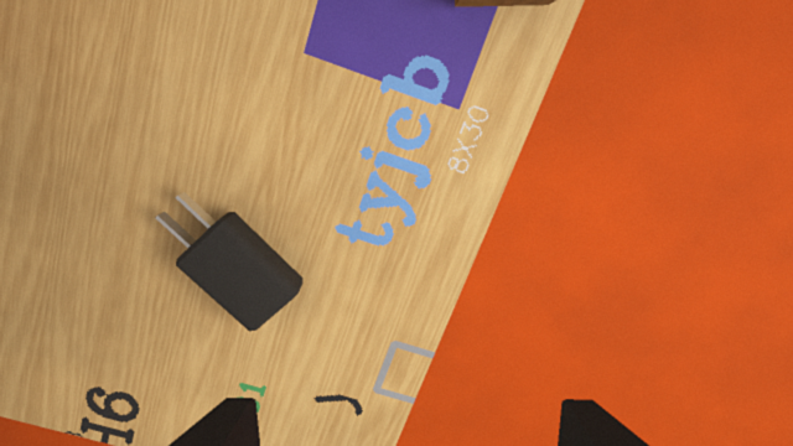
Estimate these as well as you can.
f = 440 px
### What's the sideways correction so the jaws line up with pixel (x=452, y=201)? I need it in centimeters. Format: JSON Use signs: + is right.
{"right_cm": 2}

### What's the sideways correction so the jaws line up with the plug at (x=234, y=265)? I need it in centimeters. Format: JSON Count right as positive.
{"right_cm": -7}

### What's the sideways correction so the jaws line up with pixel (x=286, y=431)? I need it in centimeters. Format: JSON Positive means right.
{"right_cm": -6}

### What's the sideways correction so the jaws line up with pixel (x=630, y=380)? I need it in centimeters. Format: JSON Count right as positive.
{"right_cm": 11}

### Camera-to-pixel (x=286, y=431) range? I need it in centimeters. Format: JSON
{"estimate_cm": 23}

